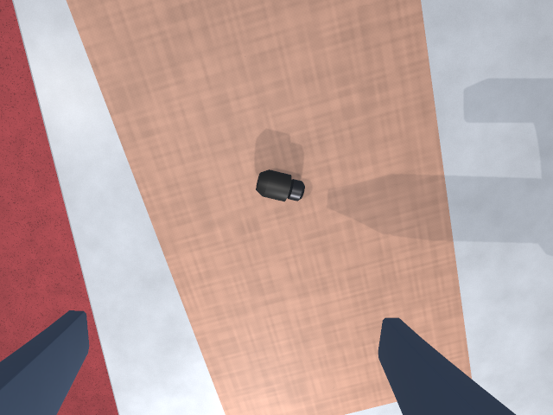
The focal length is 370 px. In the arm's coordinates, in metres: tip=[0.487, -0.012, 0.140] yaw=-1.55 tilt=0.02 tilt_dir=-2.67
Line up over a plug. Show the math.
Plug: at (279, 186)
Going straight down, the gripper lands at: (237, 181)
Error right in the picture ≈ 0.035 m
Error up in the picture ≈ 0.002 m
Picture right, in the arm's axes = (cos(yaw), sin(yaw)) = (cos(-1.55), sin(-1.55)) = (0.021, -1.000)
Picture up, in the arm's axes = (-sin(yaw), cos(yaw)) = (1.000, 0.021)
Move = error right · picture right + error up · picture up = 0.035 · (0.021, -1.000) + 0.002 · (1.000, 0.021) = (0.003, -0.035) m
New position = tip + move = (0.487, -0.012) + (0.003, -0.035) = (0.490, -0.047) m
Distance to move = √(0.003² + (-0.035)²) = 0.035 m
Lined up to begin with (within 0.02 m)? 0.035 ≥ 0.02, so no
